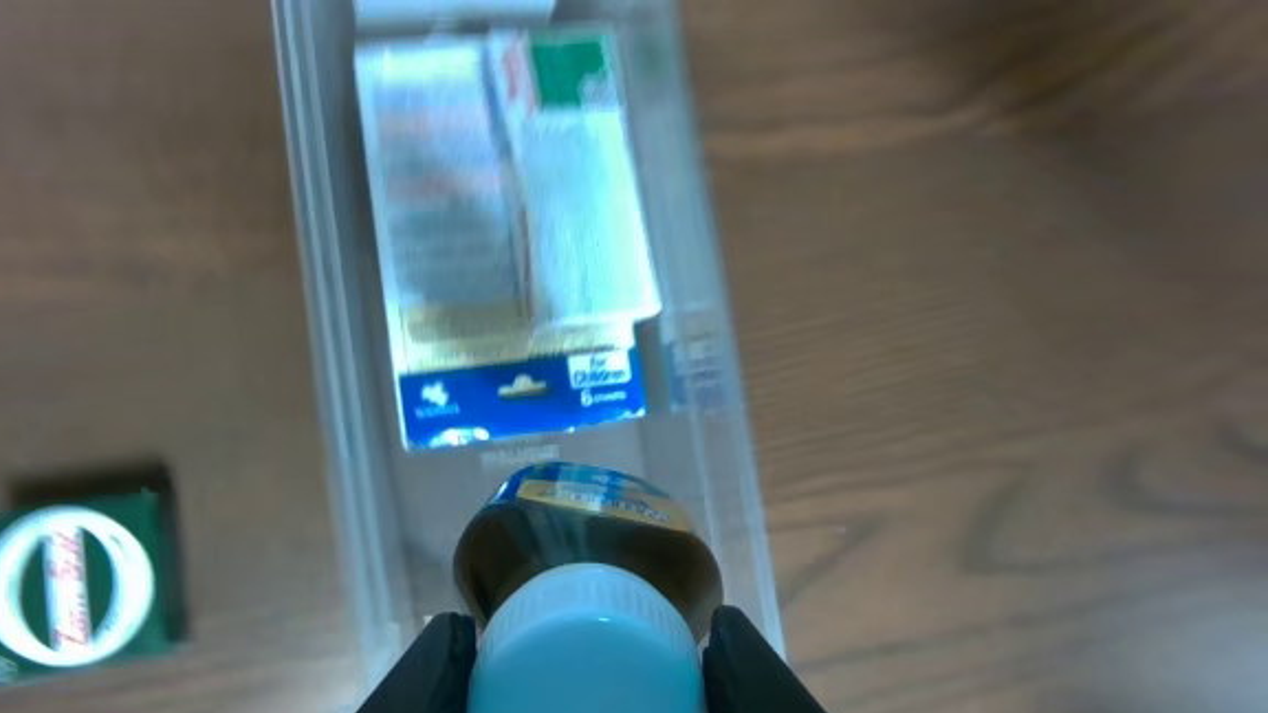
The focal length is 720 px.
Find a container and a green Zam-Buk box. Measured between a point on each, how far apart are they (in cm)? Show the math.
Container: pixel (410, 496), depth: about 30.9 cm
Green Zam-Buk box: pixel (75, 575), depth: about 26.1 cm
Gap in the image plane: about 11.6 cm
Depth gap = 30.9 - 26.1 = 4.8 cm
Straight-line distance = sqrt(gap in the image plane^2 + depth gap^2) = sqrt(11.6^2 + 4.8^2) = 12.6 cm
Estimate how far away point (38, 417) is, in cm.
28.7
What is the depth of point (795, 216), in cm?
35.3
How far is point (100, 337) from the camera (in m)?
0.29
